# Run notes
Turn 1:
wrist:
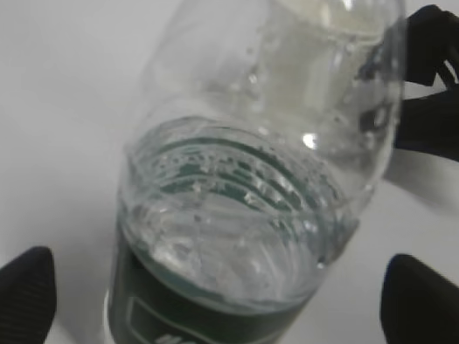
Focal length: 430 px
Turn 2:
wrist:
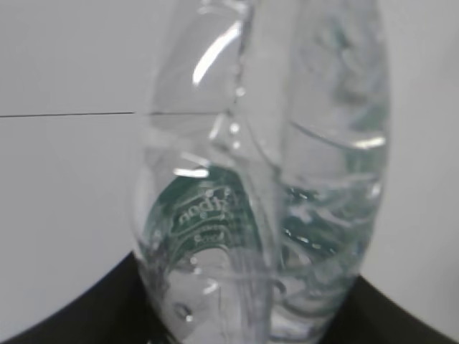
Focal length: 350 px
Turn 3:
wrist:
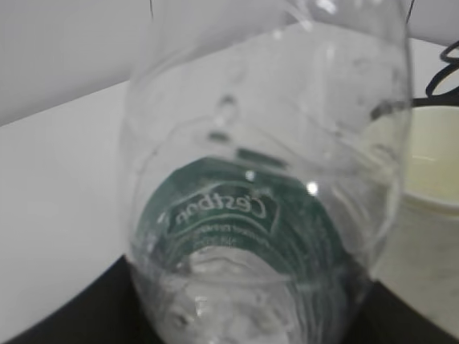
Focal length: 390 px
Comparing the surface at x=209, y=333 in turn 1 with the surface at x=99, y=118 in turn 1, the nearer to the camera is the surface at x=209, y=333 in turn 1.
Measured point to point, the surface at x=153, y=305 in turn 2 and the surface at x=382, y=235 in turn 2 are 33.1 centimeters apart.
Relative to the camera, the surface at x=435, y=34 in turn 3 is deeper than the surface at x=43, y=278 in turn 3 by 41.8 centimeters.
